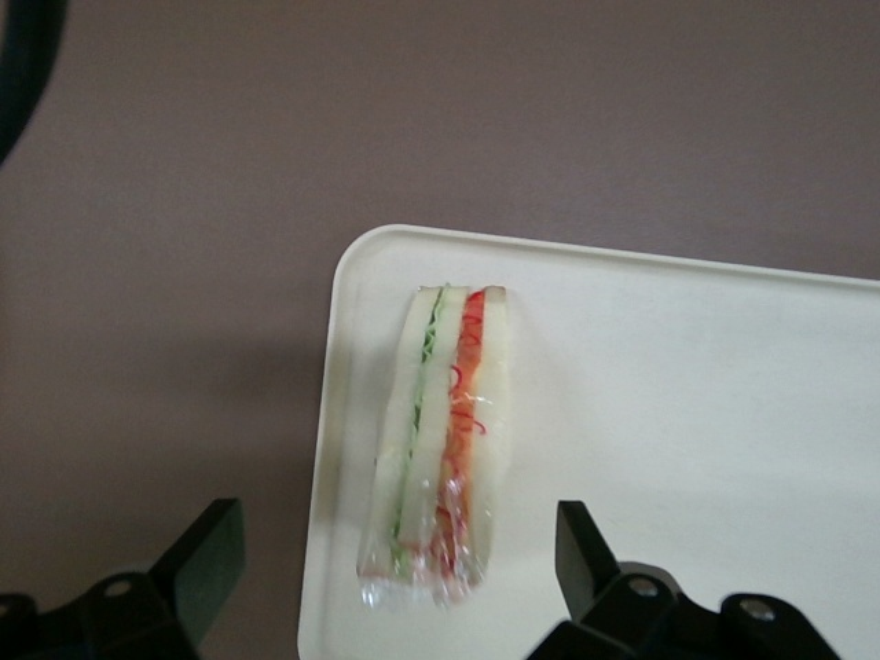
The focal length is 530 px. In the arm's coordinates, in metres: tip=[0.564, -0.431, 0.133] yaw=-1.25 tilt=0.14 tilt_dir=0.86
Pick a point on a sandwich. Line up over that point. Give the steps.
Sandwich: at (444, 447)
Going straight down, the gripper lands at: (421, 464)
Gap right in the picture ~ 0.009 m
Gap up in the picture ~ 0.004 m
Picture right, in the arm's axes = (cos(yaw), sin(yaw)) = (cos(-1.25), sin(-1.25)) = (0.315, -0.949)
Picture up, in the arm's axes = (-sin(yaw), cos(yaw)) = (0.949, 0.315)
Move = gap right * picture right + gap up * picture up = 0.009 * (0.315, -0.949) + 0.004 * (0.949, 0.315) = (0.007, -0.007) m
New position = tip + move = (0.564, -0.431) + (0.007, -0.007) = (0.571, -0.438) m
Distance to move = sqrt(0.007**2 + (-0.007)**2) = 0.010 m
Lined up before moving (within 0.02 m)? 0.010 < 0.02, so yes
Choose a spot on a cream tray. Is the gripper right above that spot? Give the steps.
Cream tray: at (686, 413)
Going straight down, the gripper lands at: (421, 464)
Gap right in the picture ~ 0.134 m
Gap up in the picture ~ 0.005 m
Picture right, in the arm's axes = (cos(yaw), sin(yaw)) = (cos(-1.25), sin(-1.25)) = (0.315, -0.949)
Picture up, in the arm's axes = (-sin(yaw), cos(yaw)) = (0.949, 0.315)
Move = gap right * picture right + gap up * picture up = 0.134 * (0.315, -0.949) + 0.005 * (0.949, 0.315) = (0.047, -0.126) m
New position = tip + move = (0.564, -0.431) + (0.047, -0.126) = (0.611, -0.557) m
Distance to move = sqrt(0.047**2 + (-0.126)**2) = 0.134 m
Lined up (within 0.02 m)? 0.134 >= 0.02, so no
